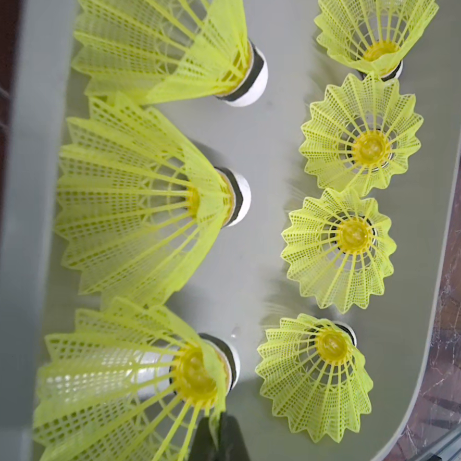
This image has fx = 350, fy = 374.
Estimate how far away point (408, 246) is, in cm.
24.6
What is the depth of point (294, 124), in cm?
20.8
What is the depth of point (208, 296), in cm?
17.9
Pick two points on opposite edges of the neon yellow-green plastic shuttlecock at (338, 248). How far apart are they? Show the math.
Physical size ≈ 6.2 cm
Edge pixels: (337, 306), (340, 193)
Size in pixels = √((340 - 337)² + (306 - 193)²) = 113 px
